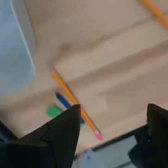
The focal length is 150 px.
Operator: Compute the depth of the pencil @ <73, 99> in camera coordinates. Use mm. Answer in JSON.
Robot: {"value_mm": 275}
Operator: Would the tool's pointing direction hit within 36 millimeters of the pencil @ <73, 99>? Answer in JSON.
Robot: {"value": false}
